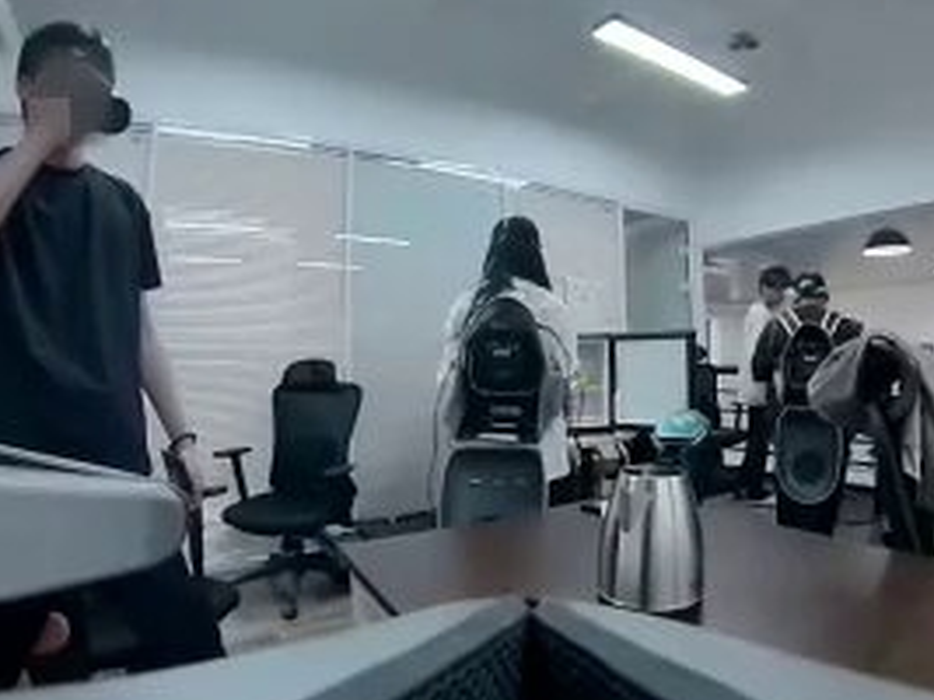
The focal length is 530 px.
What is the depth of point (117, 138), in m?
2.202
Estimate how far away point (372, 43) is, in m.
3.017
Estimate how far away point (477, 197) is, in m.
3.458
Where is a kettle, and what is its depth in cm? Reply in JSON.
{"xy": [648, 540], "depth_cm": 69.0}
